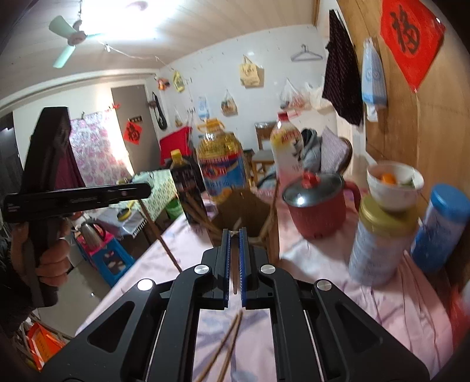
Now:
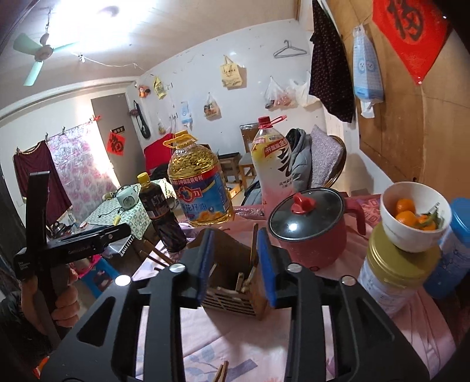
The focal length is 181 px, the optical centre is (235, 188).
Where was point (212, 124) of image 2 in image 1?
[228, 120]
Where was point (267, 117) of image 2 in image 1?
[285, 114]
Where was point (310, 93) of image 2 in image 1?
[323, 96]
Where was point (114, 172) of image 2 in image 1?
[129, 160]
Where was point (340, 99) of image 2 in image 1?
[349, 103]
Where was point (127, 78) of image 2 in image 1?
[147, 70]
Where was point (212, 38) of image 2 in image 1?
[232, 37]
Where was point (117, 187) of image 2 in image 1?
[132, 174]
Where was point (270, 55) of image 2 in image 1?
[288, 58]
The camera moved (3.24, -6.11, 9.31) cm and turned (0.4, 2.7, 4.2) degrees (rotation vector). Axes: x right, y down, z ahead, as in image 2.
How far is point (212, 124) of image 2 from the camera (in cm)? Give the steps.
Match in image 1: (228, 120)
Lens distortion: small
Corrected for the turn = (228, 120) rotated by (-0.4, -2.7, -4.2) degrees = (215, 122)
Parallax in x = 215 − 212 = 3 px, too small to triangulate
Estimated depth ≈ 249.5 cm
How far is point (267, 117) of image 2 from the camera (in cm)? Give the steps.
Match in image 1: (285, 114)
Lens distortion: too large to triangulate
Estimated depth ≈ 41.8 cm
